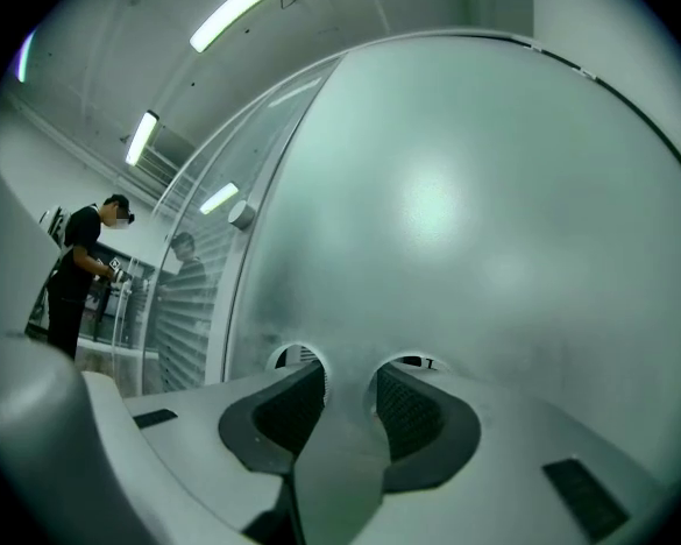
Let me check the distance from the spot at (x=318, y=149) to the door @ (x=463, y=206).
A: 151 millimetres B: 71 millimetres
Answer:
A
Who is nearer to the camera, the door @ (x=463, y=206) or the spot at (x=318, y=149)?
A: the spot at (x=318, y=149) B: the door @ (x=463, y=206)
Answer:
B
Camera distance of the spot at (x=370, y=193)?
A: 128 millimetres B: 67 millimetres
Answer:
A
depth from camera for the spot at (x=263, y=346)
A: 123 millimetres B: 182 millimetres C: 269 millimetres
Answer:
A
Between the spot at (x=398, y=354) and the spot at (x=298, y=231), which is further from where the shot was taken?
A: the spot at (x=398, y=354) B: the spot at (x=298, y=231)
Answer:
B
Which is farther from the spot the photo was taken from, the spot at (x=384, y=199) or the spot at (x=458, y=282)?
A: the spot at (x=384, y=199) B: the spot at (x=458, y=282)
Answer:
A
